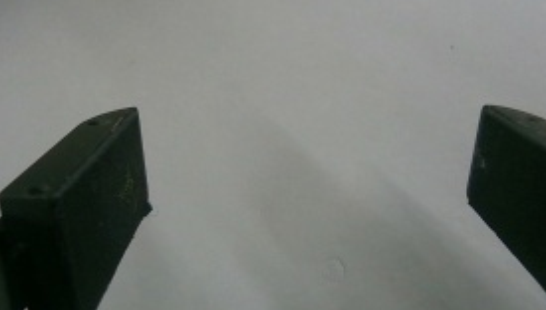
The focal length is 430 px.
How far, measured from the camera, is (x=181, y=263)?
0.449ft

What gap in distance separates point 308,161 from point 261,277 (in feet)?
0.133

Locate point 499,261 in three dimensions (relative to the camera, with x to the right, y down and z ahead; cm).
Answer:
(6.2, 2.9, 11.7)

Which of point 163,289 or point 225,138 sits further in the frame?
point 225,138

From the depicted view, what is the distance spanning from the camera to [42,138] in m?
0.176

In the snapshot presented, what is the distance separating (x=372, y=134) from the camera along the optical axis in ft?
0.476

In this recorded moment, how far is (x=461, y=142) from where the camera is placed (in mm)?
137

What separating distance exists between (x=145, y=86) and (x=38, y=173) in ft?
0.353

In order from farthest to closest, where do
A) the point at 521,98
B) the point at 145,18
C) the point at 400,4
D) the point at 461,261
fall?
the point at 145,18 → the point at 400,4 → the point at 521,98 → the point at 461,261

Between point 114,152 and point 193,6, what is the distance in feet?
0.418

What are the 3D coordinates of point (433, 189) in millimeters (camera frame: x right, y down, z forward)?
(49, 11, 131)

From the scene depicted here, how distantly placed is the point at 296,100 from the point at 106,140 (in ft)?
0.276

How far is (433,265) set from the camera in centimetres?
12.1

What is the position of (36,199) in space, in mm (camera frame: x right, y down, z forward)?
(-37, 7, 68)

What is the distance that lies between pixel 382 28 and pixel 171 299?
12.3 centimetres

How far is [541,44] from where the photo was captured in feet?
0.484

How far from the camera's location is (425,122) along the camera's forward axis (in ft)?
0.469

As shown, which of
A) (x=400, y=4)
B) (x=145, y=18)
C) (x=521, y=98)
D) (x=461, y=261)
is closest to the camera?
(x=461, y=261)

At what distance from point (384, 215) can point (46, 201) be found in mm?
94

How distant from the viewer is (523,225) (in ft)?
0.247

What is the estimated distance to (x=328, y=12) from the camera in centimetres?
17.7

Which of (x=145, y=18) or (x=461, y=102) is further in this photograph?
(x=145, y=18)

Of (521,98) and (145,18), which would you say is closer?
(521,98)
